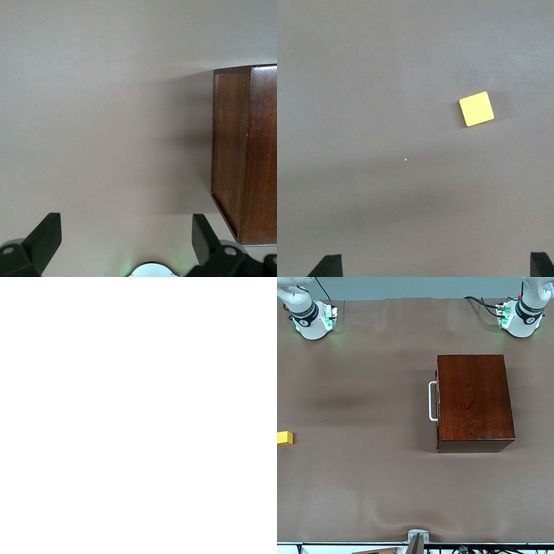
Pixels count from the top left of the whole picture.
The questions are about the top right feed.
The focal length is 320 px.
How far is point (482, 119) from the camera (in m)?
0.560
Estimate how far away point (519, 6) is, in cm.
56.4
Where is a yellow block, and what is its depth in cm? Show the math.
Pixel: (476, 108)
Edge pixels: (461, 114), (491, 104)
Span in the image = sqrt((491 - 461)^2 + (114 - 104)^2) = 32 px
Physical span ≈ 5.4 cm
Depth = focal length * physical span / span in the image = 320 * 5.4 / 32 = 54.0 cm
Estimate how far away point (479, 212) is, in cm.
61.8
